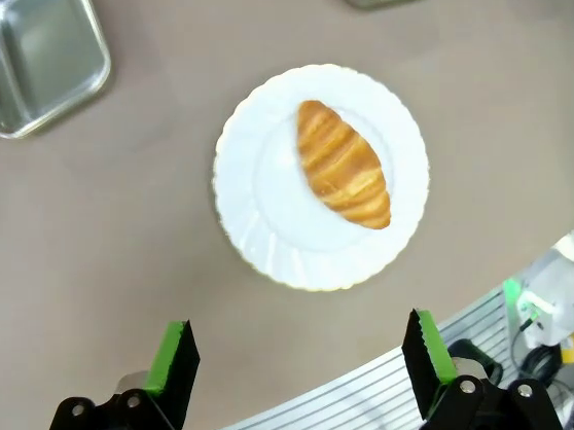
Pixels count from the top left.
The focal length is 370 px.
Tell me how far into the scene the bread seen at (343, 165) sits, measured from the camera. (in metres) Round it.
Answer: 0.33 meters.
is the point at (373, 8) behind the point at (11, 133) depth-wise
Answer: Yep.
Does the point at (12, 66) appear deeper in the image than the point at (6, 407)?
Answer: Nope.
